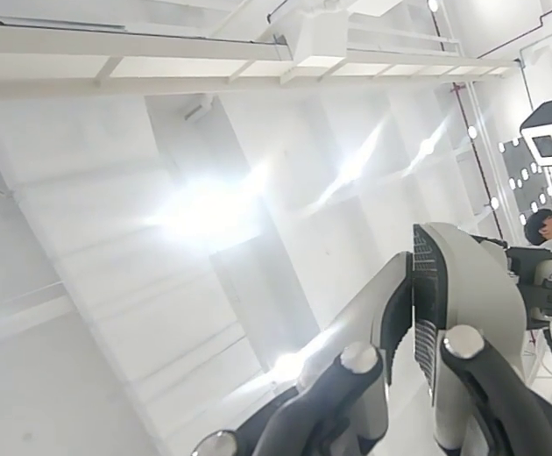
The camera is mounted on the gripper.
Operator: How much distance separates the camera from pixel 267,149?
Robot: Roughly 532 cm
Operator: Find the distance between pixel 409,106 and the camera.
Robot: Roughly 647 cm
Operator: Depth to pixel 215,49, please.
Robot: Roughly 473 cm
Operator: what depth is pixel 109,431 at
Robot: Roughly 455 cm
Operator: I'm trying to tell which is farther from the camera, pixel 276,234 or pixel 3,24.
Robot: Pixel 276,234
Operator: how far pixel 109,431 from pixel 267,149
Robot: Roughly 345 cm
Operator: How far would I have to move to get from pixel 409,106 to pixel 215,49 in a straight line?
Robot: Roughly 333 cm
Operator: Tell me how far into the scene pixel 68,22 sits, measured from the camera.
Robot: Roughly 439 cm
